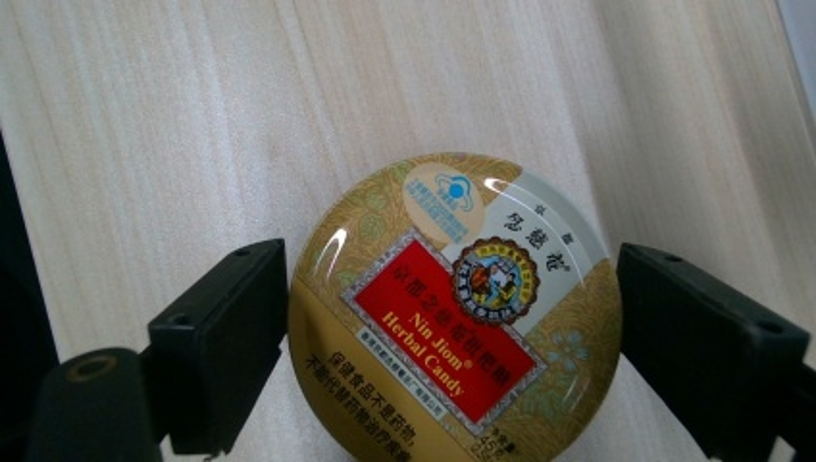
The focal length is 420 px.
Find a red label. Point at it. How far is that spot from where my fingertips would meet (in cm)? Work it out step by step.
Where the fingertips would meet: at (440, 255), depth ≈ 11.2 cm
Red label: at (468, 355), depth ≈ 8.6 cm
Ahead = object depth - fingertip depth = 8.6 - 11.2 = -2.6 cm
Right of the fingertips ≈ 0.4 cm
Down from the fingertips ≈ 1.9 cm
Total distance = √(ahead² + right² + down²) = √((-2.6)² + 0.4² + 1.9²) = 3.2 cm
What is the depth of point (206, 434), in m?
0.06
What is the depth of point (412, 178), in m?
0.09
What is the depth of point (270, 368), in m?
0.08
